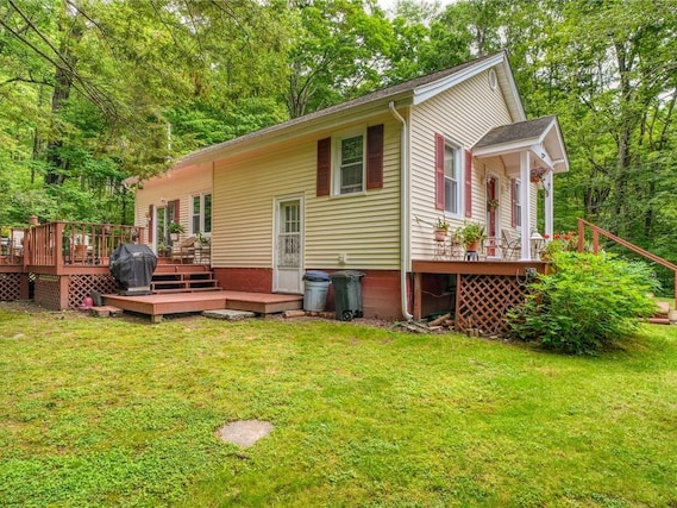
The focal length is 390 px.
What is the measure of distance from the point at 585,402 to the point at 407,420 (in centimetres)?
162

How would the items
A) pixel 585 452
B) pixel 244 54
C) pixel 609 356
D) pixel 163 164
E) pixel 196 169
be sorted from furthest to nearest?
pixel 196 169 > pixel 163 164 > pixel 244 54 > pixel 609 356 > pixel 585 452

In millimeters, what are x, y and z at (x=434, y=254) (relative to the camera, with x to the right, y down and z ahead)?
(1802, 1, 7281)

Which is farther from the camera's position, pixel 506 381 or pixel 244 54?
pixel 244 54

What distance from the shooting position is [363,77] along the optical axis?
64.1 ft

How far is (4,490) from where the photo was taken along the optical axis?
6.55 feet

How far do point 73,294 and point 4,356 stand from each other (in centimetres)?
383

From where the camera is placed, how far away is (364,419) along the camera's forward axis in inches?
114

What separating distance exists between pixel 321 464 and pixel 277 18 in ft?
19.2

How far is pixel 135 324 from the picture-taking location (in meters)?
6.50

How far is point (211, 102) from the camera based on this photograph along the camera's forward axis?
750cm

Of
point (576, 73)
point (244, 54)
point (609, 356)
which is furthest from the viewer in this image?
point (576, 73)

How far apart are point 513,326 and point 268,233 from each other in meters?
5.61

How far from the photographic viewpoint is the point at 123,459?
7.51 feet

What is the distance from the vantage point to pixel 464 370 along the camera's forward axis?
416 centimetres

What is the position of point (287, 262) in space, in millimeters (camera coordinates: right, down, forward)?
(-1163, 189, 8748)

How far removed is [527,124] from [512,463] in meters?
7.92

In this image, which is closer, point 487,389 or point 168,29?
point 487,389

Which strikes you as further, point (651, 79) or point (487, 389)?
point (651, 79)

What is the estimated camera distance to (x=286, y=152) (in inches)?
344

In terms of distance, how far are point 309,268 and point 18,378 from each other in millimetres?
5195

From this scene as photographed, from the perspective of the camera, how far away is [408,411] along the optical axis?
307cm

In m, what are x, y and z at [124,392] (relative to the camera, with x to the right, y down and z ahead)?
(-1.91, 1.23, 3.44)
